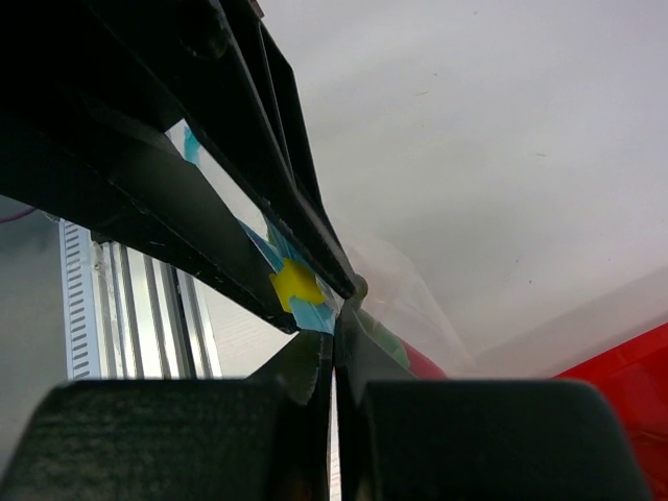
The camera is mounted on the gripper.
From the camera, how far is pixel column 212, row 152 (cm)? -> 8.6
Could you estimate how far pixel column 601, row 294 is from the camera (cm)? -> 37.0
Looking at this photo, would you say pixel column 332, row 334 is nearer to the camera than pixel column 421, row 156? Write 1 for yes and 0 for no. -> 1
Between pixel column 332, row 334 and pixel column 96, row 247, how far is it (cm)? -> 49.0
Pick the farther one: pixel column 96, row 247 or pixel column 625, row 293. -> pixel column 96, row 247
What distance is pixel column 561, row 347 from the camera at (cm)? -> 36.1
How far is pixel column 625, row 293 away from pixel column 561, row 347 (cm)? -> 7.8
